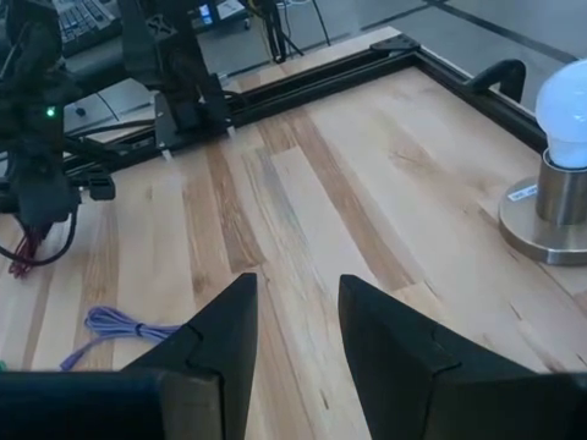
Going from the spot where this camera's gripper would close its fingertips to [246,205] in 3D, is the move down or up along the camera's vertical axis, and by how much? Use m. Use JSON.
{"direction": "up", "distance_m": 0.036}

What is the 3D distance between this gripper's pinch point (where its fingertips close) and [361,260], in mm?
288

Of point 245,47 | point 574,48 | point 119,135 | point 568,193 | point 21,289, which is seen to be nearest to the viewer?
point 568,193

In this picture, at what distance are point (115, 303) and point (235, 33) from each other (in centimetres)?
340.2

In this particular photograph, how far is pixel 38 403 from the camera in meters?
0.03

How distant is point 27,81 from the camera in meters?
0.37

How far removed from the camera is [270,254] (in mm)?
417

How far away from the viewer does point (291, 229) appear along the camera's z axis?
438 mm

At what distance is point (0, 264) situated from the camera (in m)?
0.50

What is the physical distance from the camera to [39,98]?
0.39 m

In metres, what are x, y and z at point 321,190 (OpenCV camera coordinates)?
(0.031, -0.035, 0.474)

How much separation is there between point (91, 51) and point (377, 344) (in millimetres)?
987

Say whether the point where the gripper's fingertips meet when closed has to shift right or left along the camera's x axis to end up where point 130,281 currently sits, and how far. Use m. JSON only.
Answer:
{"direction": "left", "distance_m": 0.185}

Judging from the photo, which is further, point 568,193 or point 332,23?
point 332,23

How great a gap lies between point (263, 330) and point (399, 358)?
0.976 ft

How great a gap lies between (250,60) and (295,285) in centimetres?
275.8

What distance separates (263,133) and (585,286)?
0.42 meters

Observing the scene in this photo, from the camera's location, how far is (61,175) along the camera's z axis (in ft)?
1.39

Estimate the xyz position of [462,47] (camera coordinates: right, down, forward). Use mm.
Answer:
(1059, -1089, 2578)

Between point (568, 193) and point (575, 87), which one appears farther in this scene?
point (568, 193)

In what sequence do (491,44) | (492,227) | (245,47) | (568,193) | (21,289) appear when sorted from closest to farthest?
(568,193) → (492,227) → (21,289) → (491,44) → (245,47)

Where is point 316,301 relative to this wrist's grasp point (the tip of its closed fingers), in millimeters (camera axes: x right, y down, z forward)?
(19, 56, 257)

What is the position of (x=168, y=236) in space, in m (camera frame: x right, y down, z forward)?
(-0.153, 0.020, 0.470)

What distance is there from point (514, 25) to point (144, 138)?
2756 millimetres

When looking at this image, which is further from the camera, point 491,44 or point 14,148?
point 491,44

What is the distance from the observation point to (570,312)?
0.32 meters

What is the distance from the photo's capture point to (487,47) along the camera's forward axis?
8.242 feet
